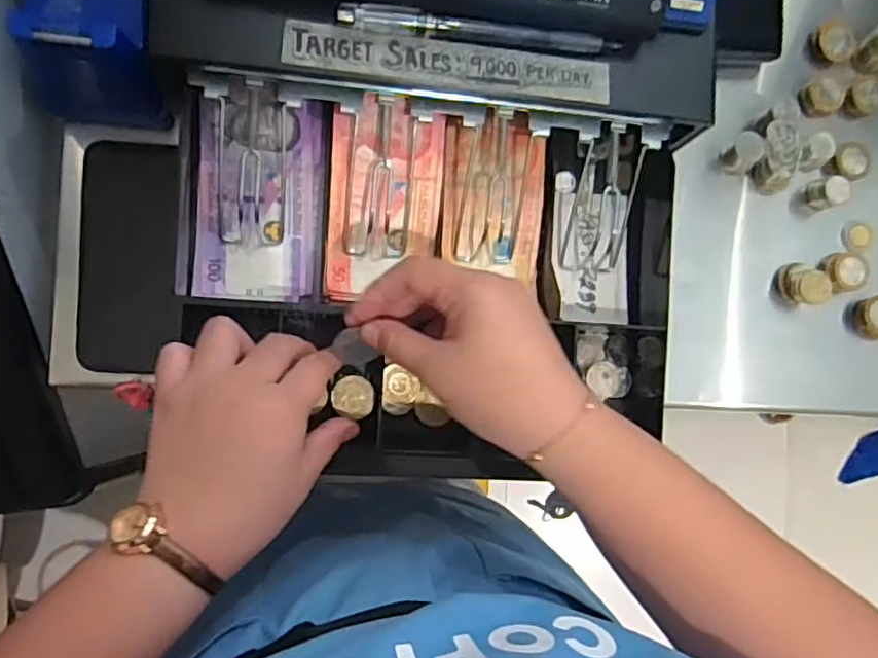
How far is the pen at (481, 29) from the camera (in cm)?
38.0
